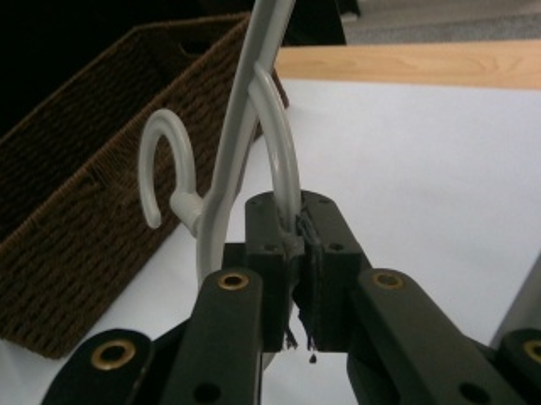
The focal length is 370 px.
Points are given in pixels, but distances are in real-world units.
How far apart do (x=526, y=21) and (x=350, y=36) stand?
2.388 ft

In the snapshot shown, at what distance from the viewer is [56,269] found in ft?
1.015

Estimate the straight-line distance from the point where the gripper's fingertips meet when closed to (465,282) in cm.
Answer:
18.3

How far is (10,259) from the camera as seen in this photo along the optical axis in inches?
11.08

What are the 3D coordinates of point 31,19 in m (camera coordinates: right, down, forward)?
(-0.595, -0.457, 0.884)

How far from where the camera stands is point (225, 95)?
384 mm

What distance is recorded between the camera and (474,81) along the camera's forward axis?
0.377 m

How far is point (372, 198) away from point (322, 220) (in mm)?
235

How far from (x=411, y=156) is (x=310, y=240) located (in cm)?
26.9

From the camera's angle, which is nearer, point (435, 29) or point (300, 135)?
point (300, 135)

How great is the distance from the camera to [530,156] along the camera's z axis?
280 millimetres

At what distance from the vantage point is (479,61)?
39.3 cm

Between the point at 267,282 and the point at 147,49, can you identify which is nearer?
the point at 267,282

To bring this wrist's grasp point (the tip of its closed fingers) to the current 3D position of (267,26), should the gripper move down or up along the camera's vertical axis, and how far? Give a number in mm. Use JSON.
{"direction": "up", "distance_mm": 52}

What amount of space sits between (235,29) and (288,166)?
324mm

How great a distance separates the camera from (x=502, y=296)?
22.8 centimetres

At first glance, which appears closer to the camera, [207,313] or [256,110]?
[207,313]

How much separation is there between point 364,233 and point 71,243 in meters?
0.248

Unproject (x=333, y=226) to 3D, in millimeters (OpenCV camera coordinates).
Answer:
(15, 6, 87)

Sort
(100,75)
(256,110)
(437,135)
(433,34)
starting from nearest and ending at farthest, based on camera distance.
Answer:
(256,110), (437,135), (100,75), (433,34)

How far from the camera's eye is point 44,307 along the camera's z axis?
0.311m

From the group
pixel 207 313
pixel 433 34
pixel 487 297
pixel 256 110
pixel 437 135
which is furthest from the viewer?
pixel 433 34

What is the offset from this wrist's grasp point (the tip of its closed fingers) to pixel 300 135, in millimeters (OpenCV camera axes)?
(28, -79, 292)

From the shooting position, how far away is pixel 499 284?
233 mm

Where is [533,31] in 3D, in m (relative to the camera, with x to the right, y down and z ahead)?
(0.935, -0.612, 1.336)

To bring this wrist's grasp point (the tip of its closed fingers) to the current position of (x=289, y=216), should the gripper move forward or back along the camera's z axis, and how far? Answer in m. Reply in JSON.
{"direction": "back", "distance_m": 0.020}

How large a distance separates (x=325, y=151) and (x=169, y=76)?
13.02 inches
